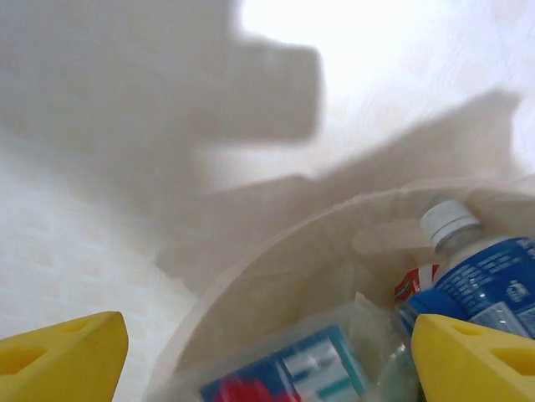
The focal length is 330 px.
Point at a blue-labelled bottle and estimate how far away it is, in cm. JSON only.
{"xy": [487, 272], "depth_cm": 16.5}
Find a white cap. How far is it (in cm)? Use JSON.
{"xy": [450, 215], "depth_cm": 20.6}
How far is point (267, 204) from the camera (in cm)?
29.9
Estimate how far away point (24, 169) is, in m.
0.277
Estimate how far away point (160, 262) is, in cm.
33.5
